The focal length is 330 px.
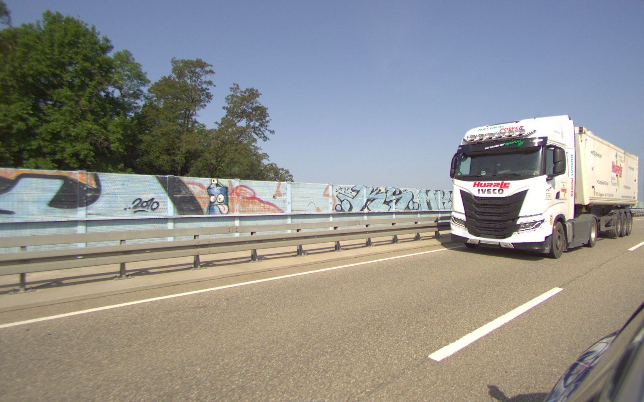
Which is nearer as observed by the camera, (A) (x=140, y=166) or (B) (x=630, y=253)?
(B) (x=630, y=253)

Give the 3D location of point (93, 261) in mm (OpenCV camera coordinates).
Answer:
(-3643, 1010, 5398)

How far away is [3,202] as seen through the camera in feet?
23.0

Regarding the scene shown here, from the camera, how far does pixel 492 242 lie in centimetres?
925

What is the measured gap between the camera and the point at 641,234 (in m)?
15.7

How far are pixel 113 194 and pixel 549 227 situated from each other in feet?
35.9

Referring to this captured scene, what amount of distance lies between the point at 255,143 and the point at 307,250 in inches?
843

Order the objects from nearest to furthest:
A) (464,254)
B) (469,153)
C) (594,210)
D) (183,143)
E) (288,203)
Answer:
(464,254) → (469,153) → (288,203) → (594,210) → (183,143)

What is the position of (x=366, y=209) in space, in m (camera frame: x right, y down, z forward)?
(2.08, 0.50, 14.31)

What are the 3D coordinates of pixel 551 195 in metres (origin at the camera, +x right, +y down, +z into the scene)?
(5.94, -0.05, 8.45)

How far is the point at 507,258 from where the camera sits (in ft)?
28.4

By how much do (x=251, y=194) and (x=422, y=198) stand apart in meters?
9.79

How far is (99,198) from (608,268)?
11924mm

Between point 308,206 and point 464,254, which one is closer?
point 464,254

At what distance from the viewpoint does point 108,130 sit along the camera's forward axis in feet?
80.2

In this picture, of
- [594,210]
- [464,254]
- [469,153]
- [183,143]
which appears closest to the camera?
[464,254]

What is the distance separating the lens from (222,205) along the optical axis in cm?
1018

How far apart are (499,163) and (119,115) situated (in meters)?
29.4

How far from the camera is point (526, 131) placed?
8.75 m

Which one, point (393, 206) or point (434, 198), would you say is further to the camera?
point (434, 198)

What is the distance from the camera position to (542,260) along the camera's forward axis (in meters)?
8.37

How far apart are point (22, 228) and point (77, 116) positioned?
21.5 metres

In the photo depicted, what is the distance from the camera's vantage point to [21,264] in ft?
16.1
